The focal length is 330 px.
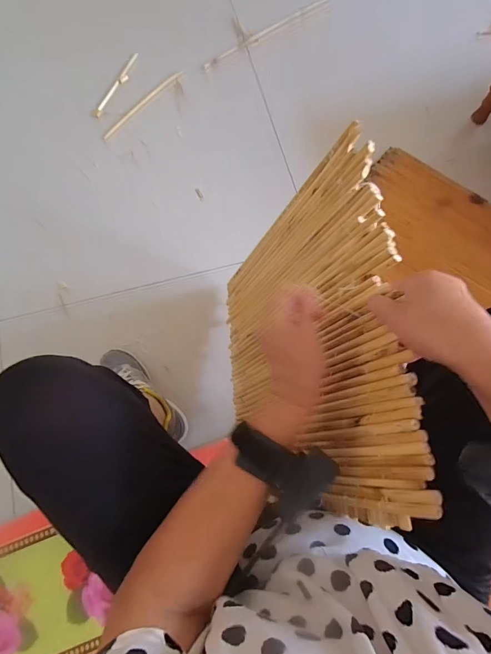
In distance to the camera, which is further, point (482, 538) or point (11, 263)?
point (11, 263)

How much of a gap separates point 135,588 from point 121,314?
654mm

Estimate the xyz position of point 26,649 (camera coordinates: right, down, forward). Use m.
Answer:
(-0.436, 0.641, 0.661)

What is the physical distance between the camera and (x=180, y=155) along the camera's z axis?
0.93 m

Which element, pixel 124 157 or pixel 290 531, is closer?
pixel 290 531

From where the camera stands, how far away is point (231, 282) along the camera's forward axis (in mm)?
790

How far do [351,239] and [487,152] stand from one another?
3.166 ft

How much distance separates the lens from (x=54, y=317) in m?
0.82

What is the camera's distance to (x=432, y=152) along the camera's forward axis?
3.444 ft

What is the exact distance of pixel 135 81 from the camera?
971 mm

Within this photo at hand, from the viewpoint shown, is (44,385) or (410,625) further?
(44,385)

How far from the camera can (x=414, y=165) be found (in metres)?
0.92

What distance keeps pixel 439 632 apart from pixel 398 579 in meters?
0.05

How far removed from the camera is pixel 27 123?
95.0cm

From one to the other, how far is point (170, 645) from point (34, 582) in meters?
0.66

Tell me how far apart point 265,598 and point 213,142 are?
101.6 cm

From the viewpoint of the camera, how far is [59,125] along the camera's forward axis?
953mm

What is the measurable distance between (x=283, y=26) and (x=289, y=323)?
116.8 centimetres

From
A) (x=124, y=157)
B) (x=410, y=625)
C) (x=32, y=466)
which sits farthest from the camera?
(x=124, y=157)

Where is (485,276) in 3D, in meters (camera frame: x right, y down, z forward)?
(0.630, -0.132, 0.874)

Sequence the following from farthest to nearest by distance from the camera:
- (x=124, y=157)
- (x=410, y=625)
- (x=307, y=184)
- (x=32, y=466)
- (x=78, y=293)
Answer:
(x=124, y=157) > (x=78, y=293) > (x=307, y=184) > (x=32, y=466) > (x=410, y=625)

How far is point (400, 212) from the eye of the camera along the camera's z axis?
35.59 inches

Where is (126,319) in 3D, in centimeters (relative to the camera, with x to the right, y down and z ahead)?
(-29.9, -1.9, 83.6)
